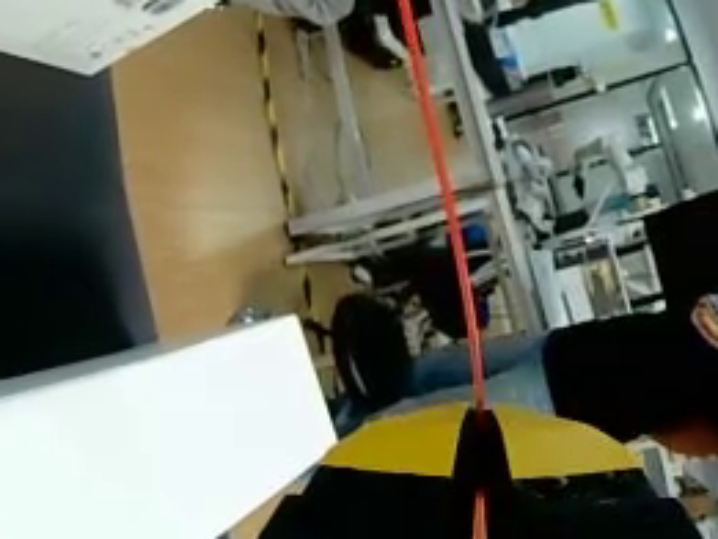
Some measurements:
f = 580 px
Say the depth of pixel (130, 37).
~26 centimeters
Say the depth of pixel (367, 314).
~154 centimeters
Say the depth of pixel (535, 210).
~162 centimeters
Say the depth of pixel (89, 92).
~30 centimeters
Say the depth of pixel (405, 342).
~171 centimeters
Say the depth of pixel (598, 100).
~516 centimeters
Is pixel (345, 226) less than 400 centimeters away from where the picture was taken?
yep
